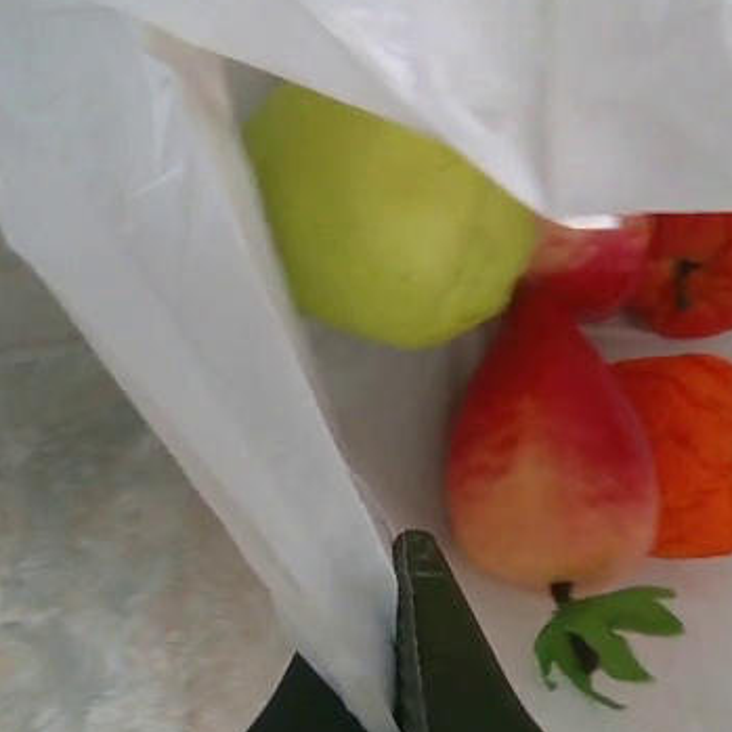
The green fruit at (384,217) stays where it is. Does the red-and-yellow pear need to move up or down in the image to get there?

up

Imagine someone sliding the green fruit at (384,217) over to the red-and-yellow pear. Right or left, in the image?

right

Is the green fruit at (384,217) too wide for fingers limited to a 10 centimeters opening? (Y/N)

N

